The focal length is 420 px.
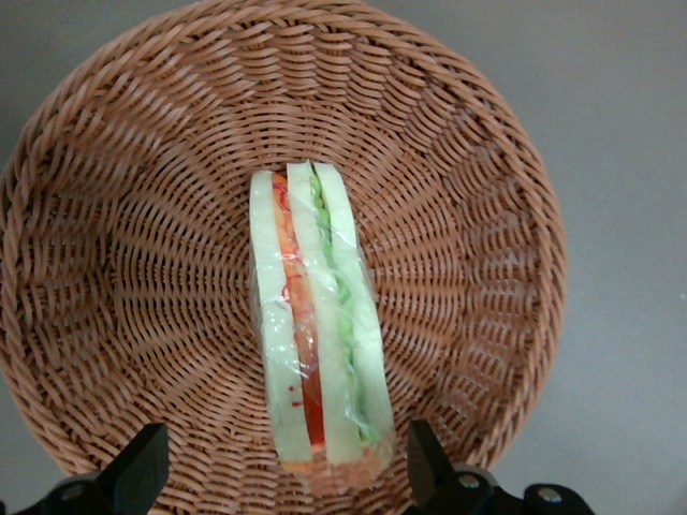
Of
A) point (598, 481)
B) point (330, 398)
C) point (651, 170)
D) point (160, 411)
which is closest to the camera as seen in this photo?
point (330, 398)

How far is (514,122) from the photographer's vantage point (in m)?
0.21

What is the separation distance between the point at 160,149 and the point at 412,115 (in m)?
0.15

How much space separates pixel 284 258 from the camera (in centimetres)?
18.2

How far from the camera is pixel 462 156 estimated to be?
0.758 feet

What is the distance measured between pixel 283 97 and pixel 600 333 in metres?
0.26

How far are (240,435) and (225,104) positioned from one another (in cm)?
19.9

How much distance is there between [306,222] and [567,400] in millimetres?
229

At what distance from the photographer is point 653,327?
0.29 metres

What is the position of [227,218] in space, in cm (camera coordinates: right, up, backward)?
(-7.1, 2.7, -24.8)

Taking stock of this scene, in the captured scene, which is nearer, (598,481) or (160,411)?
(160,411)

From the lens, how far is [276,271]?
17.8 cm

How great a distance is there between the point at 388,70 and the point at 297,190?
0.08 m

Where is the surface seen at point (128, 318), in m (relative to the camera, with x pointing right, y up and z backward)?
(-0.130, -0.033, -0.246)

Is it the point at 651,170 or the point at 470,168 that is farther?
the point at 651,170

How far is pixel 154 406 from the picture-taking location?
24.9cm

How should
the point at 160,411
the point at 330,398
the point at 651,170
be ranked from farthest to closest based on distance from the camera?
the point at 651,170, the point at 160,411, the point at 330,398

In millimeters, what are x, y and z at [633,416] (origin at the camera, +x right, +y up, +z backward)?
(206, -111, -297)

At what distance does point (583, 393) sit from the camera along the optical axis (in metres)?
0.29

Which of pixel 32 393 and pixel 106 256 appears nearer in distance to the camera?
pixel 32 393

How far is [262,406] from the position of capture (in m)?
0.26

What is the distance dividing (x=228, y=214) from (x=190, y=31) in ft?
0.32

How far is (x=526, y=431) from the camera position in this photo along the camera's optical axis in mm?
290
